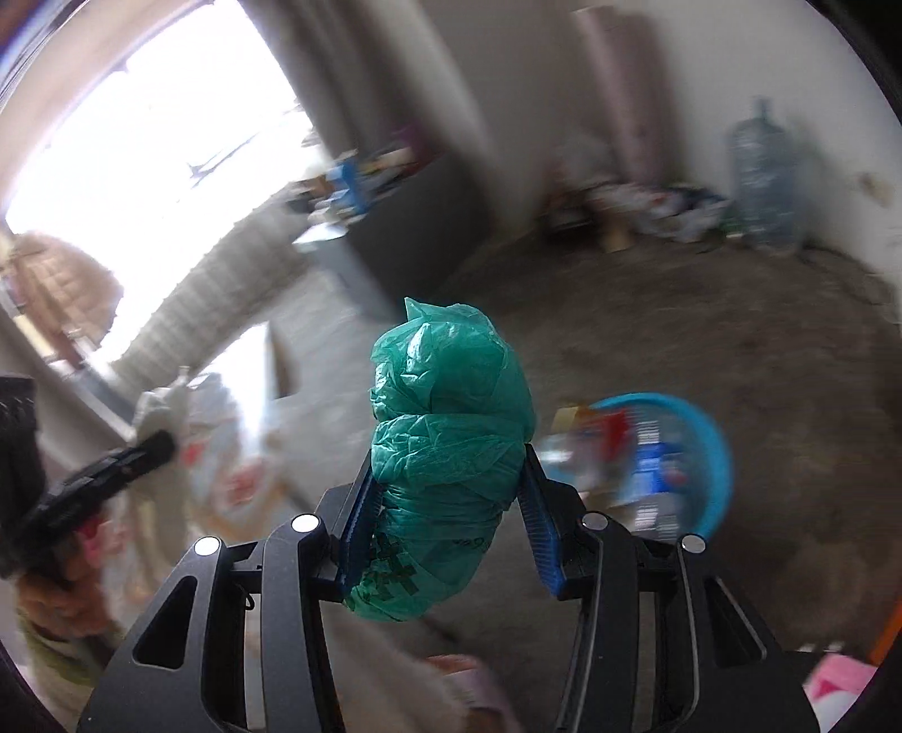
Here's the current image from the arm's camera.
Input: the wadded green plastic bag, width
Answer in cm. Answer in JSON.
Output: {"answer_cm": 4.5}
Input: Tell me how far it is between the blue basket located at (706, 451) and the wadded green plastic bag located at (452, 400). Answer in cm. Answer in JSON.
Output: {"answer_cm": 46.2}
